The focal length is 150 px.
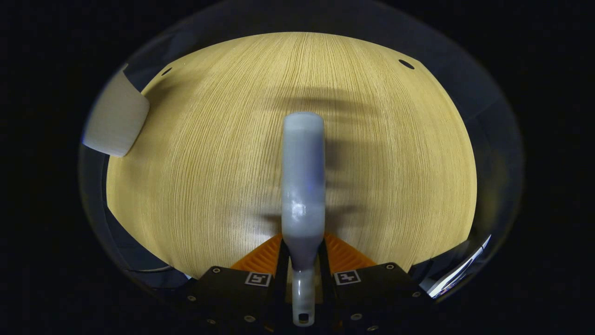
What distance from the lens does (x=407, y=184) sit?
6.44 inches

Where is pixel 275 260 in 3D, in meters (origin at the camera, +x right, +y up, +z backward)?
(-0.016, -0.070, -0.085)

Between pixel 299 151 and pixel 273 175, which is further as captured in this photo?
pixel 273 175

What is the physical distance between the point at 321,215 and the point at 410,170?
0.156m

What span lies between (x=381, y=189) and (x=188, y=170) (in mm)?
259

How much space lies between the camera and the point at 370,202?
0.160 m

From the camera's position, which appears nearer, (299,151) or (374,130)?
(299,151)

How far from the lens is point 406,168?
0.552ft

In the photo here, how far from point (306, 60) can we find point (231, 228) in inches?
13.54

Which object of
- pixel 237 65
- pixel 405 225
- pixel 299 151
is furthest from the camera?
pixel 237 65

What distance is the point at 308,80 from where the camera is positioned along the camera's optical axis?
198 mm

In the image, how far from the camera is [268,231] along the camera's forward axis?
15.4cm

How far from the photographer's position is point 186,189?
16.3cm

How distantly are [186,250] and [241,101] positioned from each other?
27.2 centimetres

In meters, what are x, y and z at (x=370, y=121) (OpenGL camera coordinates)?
(0.102, 0.080, -0.182)

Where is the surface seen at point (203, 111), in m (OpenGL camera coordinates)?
(-0.156, 0.111, -0.189)

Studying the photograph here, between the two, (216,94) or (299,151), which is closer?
(299,151)

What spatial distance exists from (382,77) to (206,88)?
0.350 metres

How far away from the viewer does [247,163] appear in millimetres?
170

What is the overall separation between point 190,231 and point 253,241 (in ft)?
0.321

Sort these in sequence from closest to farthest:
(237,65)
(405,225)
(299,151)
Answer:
(299,151) < (405,225) < (237,65)

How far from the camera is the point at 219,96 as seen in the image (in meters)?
0.194

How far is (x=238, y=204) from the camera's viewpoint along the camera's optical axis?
0.160 meters
